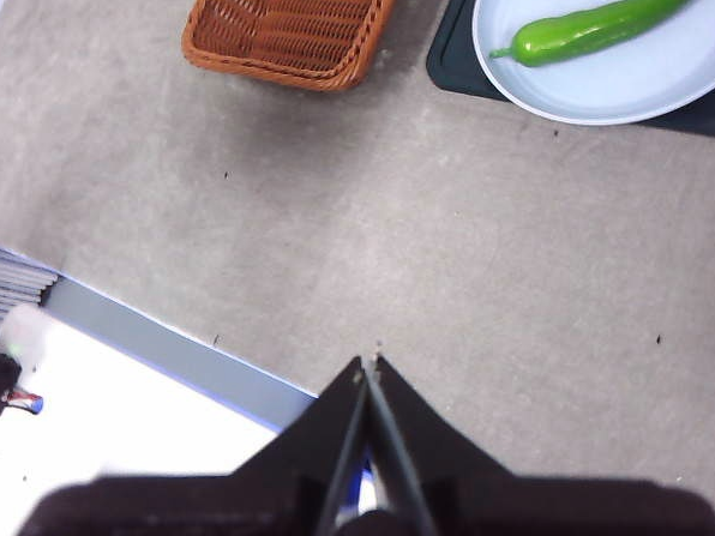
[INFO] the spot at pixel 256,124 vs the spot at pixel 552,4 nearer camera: The spot at pixel 552,4.
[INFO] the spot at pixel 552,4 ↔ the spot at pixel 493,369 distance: 29cm.
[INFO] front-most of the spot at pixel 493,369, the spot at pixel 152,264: The spot at pixel 493,369.
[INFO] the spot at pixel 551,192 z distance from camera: 40cm.
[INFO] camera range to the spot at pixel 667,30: 39cm.
